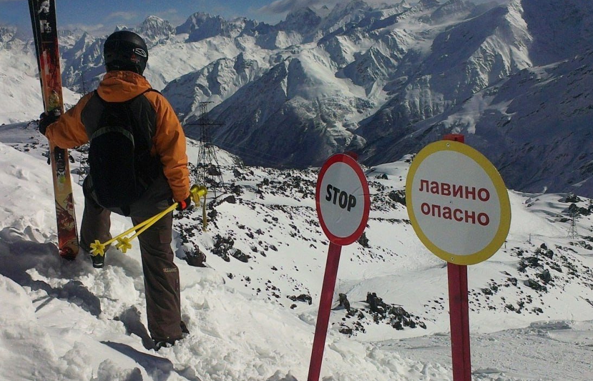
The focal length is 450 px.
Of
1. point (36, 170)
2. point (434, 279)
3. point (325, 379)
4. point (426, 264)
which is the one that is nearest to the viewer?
point (325, 379)

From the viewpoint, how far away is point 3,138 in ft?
162

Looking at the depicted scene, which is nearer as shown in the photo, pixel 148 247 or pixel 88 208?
pixel 148 247

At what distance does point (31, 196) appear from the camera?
19.5 feet

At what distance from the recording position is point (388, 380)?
4.67 m

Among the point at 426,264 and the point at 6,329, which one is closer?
the point at 6,329

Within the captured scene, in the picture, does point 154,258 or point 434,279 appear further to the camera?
point 434,279

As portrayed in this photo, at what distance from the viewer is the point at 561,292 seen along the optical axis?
33.6 meters

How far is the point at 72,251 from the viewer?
475cm

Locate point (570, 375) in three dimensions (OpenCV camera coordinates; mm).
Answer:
(3625, 2453, 6082)

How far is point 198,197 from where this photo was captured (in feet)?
13.8

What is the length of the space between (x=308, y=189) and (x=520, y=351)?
50251mm

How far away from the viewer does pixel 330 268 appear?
3683 mm

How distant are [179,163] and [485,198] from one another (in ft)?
7.87

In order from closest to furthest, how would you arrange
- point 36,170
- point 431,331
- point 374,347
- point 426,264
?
1. point 374,347
2. point 36,170
3. point 431,331
4. point 426,264

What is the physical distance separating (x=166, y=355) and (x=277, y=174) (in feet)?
222

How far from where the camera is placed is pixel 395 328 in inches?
727

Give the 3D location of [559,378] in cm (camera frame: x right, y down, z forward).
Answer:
(337, 240, 589)

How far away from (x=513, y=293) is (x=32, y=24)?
3133 cm

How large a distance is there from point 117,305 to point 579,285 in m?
41.5

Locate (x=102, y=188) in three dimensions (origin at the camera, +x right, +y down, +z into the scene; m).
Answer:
(-1.54, -0.01, 3.53)

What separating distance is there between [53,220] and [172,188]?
282cm

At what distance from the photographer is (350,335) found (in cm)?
1528
